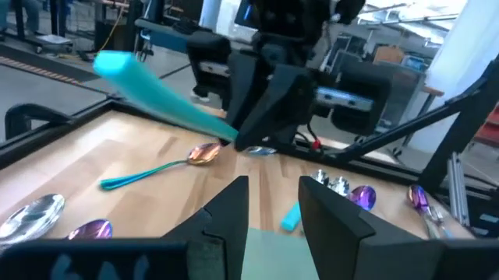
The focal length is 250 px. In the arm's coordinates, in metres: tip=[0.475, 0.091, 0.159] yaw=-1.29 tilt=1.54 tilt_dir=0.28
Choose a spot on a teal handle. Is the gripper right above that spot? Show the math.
Teal handle: pixel (110, 183)
Spot straight below the gripper: below the image
Gap right in the image ≈ -0.157 m
Gap up in the image ≈ 0.181 m
Image right, in the arm's axes = (cos(yaw), sin(yaw)) = (cos(-1.29), sin(-1.29)) = (0.277, -0.961)
Image up, in the arm's axes = (-sin(yaw), cos(yaw)) = (0.961, 0.277)
Move = gap right · image right + gap up · image up = -0.157 · (0.277, -0.961) + 0.181 · (0.961, 0.277) = (0.130, 0.201) m
New position = tip + move = (0.475, 0.091) + (0.130, 0.201) = (0.605, 0.292) m
Length of the move = √(0.130² + 0.201²) = 0.239 m
Lined up (within 0.02 m)? 0.239 ≥ 0.02, so no
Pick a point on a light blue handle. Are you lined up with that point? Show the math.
Light blue handle: pixel (290, 222)
Spot straight below the gripper: below the image
Gap right in the image ≈ 0.082 m
Gap up in the image ≈ 0.184 m
Image right, in the arm's axes = (cos(yaw), sin(yaw)) = (cos(-1.29), sin(-1.29)) = (0.277, -0.961)
Image up, in the arm's axes = (-sin(yaw), cos(yaw)) = (0.961, 0.277)
Move = gap right · image right + gap up · image up = 0.082 · (0.277, -0.961) + 0.184 · (0.961, 0.277) = (0.200, -0.028) m
New position = tip + move = (0.475, 0.091) + (0.200, -0.028) = (0.675, 0.063) m
Length of the move = √(0.200² + (-0.028)²) = 0.202 m
Lined up (within 0.02 m)? 0.202 ≥ 0.02, so no
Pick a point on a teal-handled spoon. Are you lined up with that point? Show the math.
Teal-handled spoon: pixel (203, 154)
Spot straight below the gripper: below the image
Gap right in the image ≈ -0.060 m
Gap up in the image ≈ 0.301 m
Image right, in the arm's axes = (cos(yaw), sin(yaw)) = (cos(-1.29), sin(-1.29)) = (0.277, -0.961)
Image up, in the arm's axes = (-sin(yaw), cos(yaw)) = (0.961, 0.277)
Move = gap right · image right + gap up · image up = -0.060 · (0.277, -0.961) + 0.301 · (0.961, 0.277) = (0.273, 0.141) m
New position = tip + move = (0.475, 0.091) + (0.273, 0.141) = (0.748, 0.232) m
Length of the move = √(0.273² + 0.141²) = 0.307 m
Lined up (within 0.02 m)? 0.307 ≥ 0.02, so no
